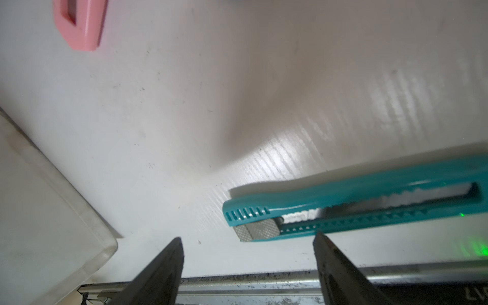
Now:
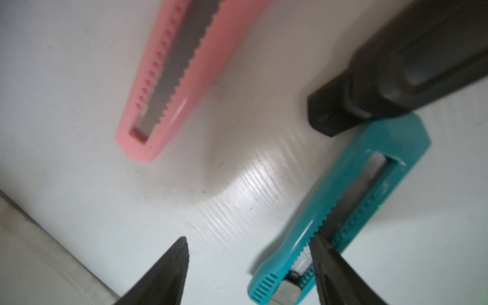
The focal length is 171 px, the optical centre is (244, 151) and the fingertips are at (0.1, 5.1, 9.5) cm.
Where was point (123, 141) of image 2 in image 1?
[61, 26]
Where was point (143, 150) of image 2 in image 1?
[78, 34]
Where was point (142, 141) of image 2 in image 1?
[73, 22]
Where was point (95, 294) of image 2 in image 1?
[88, 217]
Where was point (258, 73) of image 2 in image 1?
out of view
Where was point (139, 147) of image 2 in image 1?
[74, 30]
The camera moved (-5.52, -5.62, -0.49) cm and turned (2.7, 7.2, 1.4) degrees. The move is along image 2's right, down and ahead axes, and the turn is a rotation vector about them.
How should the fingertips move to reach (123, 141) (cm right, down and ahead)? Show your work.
In image 1: (61, 26)
Lens distortion: small
Corrected for the turn = (61, 26) rotated by (-2.7, -7.2, -1.4) degrees = (12, 24)
Shift in y = 24 - 141 = -117 px
Pixels from centre = 24 - 151 = -127 px
Depth = (focal length × move down - pixels from centre × move ahead) / shift = (171 × (-5.62) - (-127) × (-0.49)) / (-117) = (-961.02 - 62.23) / (-117) = -1023.25 / (-117) = 8.7 cm
Right of the camera = (x - centre x) × depth / focal length = (123 - 244) × 8.7 / 171 = -6.2 cm
Down from the camera = (y - centre y) × depth / focal length = (141 - 151) × 8.7 / 171 = -0.5 cm
From the fingertips = (right, down, depth) - fingertips = (-6.2, -0.5, 8.7) - (0.1, 5.1, 9.5) = (-6.3, -5.6, -0.8) cm
Between the fingers? no
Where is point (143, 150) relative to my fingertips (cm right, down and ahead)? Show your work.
In image 1: (78, 34)
Lens distortion: small
Corrected for the turn = (78, 34) rotated by (-2.7, -7.2, -1.4) degrees = (34, 34)
Shift in y = 34 - 150 = -116 px
Pixels from centre = 34 - 151 = -117 px
Depth = (focal length × move down - pixels from centre × move ahead) / shift = (171 × (-5.62) - (-117) × (-0.49)) / (-116) = (-961.02 - 57.33) / (-116) = -1018.35 / (-116) = 8.8 cm
Right of the camera = (x - centre x) × depth / focal length = (143 - 244) × 8.8 / 171 = -5.2 cm
Down from the camera = (y - centre y) × depth / focal length = (150 - 151) × 8.8 / 171 = -0.1 cm
From the fingertips = (right, down, depth) - fingertips = (-5.2, -0.1, 8.8) - (0.1, 5.1, 9.5) = (-5.3, -5.2, -0.7) cm
Between the fingers? no
